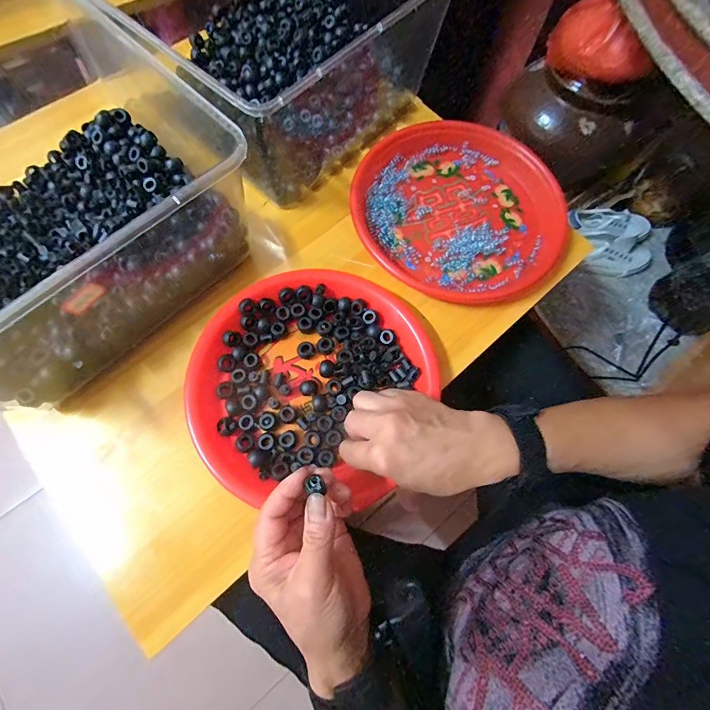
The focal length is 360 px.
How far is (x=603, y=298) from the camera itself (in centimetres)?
90.5

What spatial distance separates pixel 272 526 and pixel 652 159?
1.12 m

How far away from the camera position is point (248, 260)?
39.5 centimetres

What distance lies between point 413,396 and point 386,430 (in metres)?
0.04

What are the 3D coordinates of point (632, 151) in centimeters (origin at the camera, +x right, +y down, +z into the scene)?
(66.4, -48.6, 86.7)

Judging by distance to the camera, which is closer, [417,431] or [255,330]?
[417,431]

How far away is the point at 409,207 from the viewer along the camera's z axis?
42.8 cm

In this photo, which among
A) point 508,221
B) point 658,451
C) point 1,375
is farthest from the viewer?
point 508,221

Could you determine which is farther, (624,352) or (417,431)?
(624,352)

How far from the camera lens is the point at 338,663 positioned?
0.24 metres

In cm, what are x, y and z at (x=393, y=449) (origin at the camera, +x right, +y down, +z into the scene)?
(2.7, 6.8, 26.0)

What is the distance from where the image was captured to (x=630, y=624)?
0.584 ft

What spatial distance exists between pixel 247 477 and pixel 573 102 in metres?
0.93

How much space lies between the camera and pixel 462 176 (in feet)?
1.48

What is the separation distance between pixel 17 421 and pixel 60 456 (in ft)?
0.16

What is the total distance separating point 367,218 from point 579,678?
0.41 metres

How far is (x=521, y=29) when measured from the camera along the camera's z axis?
2.615 ft

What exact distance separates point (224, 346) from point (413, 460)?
0.694ft

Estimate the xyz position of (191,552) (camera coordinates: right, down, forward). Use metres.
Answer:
(-0.144, 0.175, 0.321)

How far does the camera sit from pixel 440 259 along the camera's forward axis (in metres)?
0.41

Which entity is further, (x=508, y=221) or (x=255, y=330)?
(x=508, y=221)

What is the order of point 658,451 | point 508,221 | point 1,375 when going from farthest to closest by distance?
point 508,221, point 1,375, point 658,451

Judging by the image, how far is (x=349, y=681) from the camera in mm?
239
